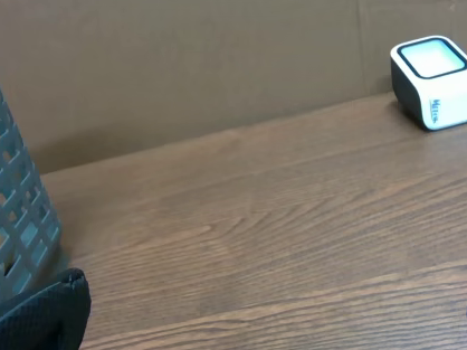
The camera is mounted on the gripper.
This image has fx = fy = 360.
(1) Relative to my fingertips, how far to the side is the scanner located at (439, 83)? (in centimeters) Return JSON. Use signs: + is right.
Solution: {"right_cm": 21.0}
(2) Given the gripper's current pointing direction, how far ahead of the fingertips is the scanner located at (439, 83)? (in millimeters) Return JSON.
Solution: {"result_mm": 382}
